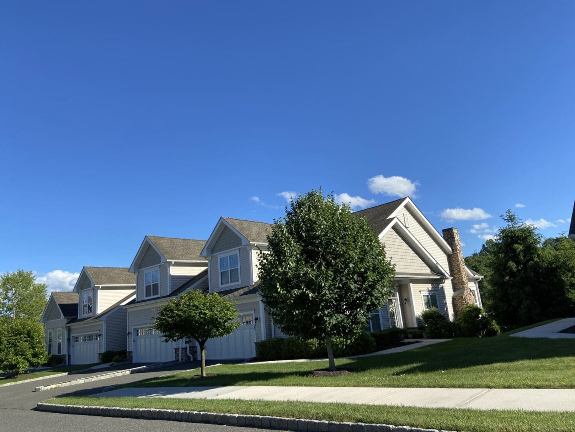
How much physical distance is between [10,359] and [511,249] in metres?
31.0

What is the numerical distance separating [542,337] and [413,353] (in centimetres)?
432

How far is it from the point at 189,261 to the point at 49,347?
2044 centimetres

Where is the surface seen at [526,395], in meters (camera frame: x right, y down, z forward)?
(4.18, 3.13, 7.63)

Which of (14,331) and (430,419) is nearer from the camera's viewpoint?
(430,419)

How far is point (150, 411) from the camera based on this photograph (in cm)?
1017

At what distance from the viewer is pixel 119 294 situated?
120 feet

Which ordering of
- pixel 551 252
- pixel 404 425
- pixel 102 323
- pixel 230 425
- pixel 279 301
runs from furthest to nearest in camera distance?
1. pixel 102 323
2. pixel 551 252
3. pixel 279 301
4. pixel 230 425
5. pixel 404 425

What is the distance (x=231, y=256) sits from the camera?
24.5 meters

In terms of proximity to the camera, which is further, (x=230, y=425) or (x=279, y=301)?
(x=279, y=301)

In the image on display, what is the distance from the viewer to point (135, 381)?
59.2 ft

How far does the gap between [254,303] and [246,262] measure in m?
2.48

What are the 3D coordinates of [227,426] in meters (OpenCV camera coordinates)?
(-1.19, 4.12, 8.56)

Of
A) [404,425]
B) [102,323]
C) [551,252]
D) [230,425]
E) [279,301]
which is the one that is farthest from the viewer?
[102,323]

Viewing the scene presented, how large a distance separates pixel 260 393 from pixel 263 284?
3364 millimetres

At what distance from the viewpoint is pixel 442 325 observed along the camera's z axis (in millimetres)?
22016

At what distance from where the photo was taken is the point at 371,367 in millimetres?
13219

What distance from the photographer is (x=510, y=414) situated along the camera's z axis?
6.46 m

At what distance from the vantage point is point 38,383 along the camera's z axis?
78.3 feet

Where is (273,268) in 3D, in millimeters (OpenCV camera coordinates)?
(-418, 1537, 12867)

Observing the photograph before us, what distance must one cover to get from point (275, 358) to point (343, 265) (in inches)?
360

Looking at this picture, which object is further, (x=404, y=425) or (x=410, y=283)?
(x=410, y=283)

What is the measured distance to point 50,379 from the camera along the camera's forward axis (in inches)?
1003
